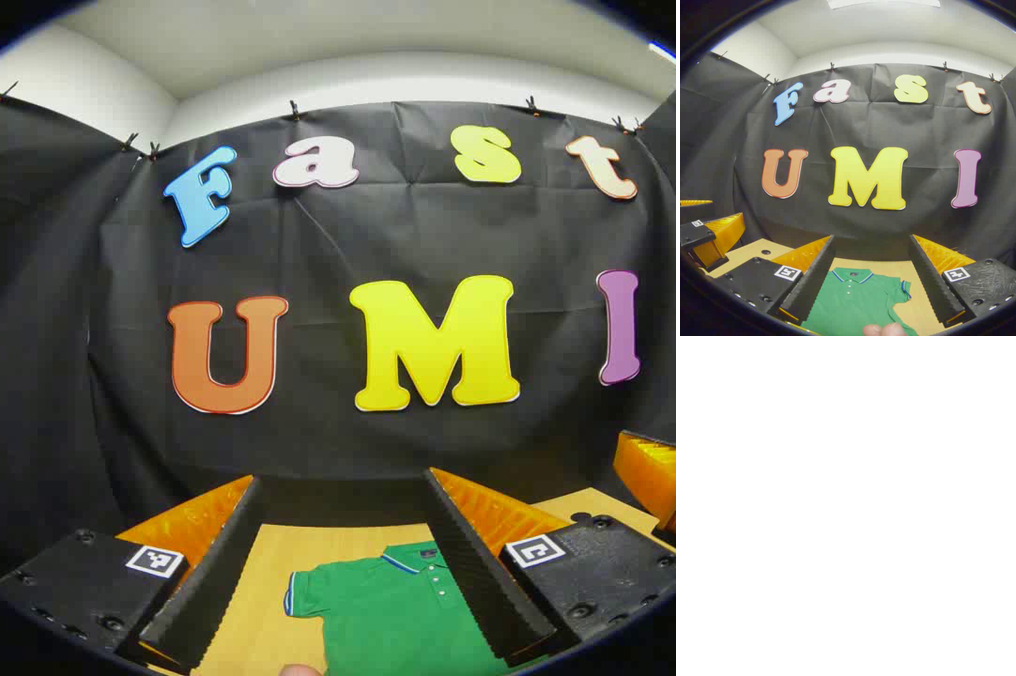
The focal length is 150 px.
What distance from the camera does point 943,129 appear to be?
615mm

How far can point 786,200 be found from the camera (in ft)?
2.318

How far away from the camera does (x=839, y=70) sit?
846 millimetres

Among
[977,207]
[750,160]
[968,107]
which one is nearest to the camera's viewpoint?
[977,207]

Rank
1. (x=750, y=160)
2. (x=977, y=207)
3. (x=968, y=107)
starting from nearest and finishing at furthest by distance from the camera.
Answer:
1. (x=977, y=207)
2. (x=968, y=107)
3. (x=750, y=160)

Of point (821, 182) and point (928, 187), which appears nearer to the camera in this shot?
point (928, 187)

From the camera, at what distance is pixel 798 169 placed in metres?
0.729

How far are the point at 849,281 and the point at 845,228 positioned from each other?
0.283 m

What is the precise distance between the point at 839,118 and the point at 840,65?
0.612 meters

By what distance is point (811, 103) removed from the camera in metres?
0.807

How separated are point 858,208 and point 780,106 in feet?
2.870

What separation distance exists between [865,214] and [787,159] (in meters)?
0.509

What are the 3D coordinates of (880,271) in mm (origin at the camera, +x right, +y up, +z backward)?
(127, -548, -526)

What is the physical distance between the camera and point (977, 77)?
587 millimetres

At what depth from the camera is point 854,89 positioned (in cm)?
77.7

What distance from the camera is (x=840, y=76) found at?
82.8 centimetres

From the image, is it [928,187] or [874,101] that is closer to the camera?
[928,187]

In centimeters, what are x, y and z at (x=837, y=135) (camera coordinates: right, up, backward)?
(-5.5, 17.8, -72.4)

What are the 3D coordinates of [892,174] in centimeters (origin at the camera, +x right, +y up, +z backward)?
(19.2, -3.1, -62.4)

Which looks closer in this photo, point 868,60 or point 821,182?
point 821,182

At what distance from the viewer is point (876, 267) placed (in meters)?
0.562

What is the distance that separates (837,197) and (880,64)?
3.342 ft

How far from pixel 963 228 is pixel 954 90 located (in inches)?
36.40
